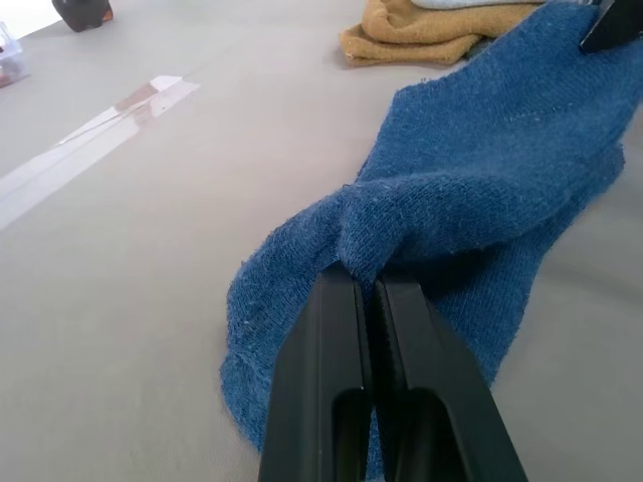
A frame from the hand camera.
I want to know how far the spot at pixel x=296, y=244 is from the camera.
~10.3 centimeters
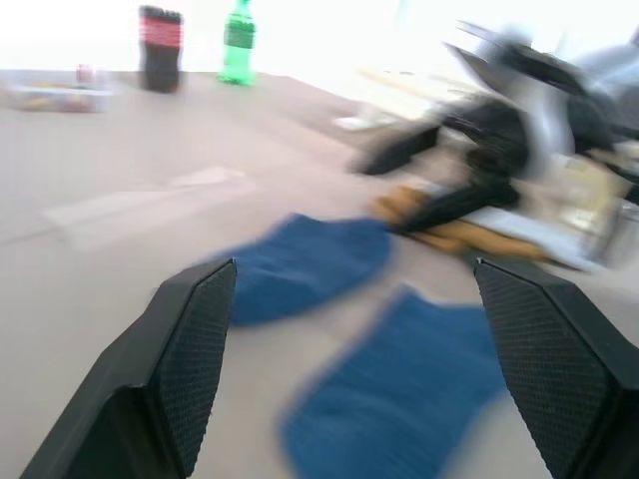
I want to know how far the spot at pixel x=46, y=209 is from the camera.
~28.0 centimeters
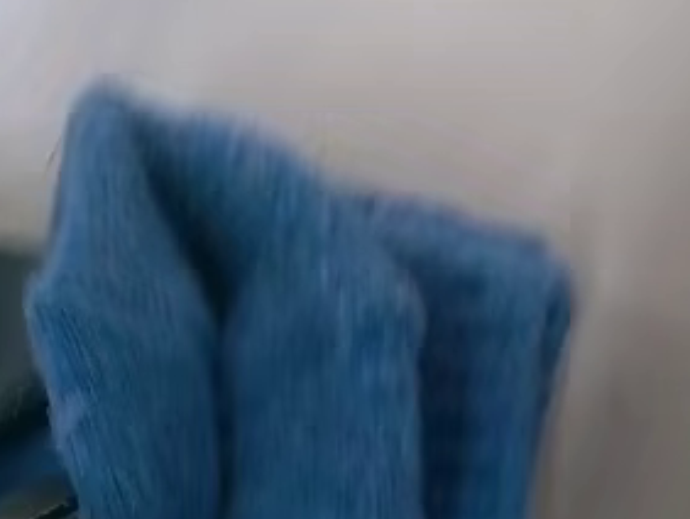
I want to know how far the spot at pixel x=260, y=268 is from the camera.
~9.5 centimeters
